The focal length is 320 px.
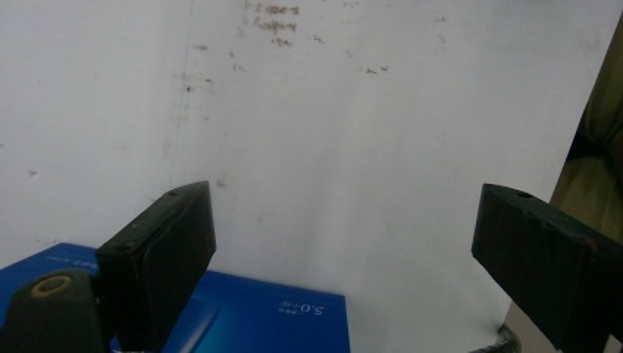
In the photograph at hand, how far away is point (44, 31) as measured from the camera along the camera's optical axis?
0.237 metres

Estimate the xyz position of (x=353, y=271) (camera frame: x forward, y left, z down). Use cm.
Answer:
(26.5, -3.5, 7.8)

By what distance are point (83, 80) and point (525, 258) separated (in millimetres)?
297

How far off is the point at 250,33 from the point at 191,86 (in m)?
0.059

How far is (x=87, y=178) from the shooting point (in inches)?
10.15

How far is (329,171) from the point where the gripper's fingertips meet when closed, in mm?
136

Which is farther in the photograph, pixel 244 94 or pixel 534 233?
pixel 244 94

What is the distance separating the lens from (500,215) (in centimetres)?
8.0

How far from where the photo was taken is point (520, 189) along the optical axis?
0.248 m

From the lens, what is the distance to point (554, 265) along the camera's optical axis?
0.064 meters

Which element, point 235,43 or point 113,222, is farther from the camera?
point 113,222

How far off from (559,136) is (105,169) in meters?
0.356

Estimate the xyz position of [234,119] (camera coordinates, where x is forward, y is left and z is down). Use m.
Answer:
(0.244, 0.059, -0.044)

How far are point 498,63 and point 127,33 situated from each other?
0.902ft

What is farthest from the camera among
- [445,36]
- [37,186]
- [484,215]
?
[37,186]

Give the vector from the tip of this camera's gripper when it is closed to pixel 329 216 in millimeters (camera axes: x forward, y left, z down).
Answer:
(143, -5, 24)

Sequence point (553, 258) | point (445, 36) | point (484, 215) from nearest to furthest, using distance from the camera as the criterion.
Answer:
point (553, 258)
point (484, 215)
point (445, 36)

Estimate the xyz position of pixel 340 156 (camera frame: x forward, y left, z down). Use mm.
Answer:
(247, -22, -16)

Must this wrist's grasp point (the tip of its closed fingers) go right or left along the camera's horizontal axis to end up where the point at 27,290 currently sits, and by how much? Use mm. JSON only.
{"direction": "left", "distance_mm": 62}

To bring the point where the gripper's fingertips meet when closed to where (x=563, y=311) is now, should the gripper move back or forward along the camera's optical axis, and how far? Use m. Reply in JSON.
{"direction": "back", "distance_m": 0.051}

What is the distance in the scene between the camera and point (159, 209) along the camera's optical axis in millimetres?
78

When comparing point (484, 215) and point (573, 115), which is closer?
point (484, 215)

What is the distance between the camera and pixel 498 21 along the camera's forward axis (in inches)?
8.87

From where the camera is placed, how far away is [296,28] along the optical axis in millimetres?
230

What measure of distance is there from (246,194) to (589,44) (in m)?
0.276

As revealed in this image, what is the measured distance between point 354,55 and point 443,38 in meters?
0.064

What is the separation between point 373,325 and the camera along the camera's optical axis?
0.898 feet
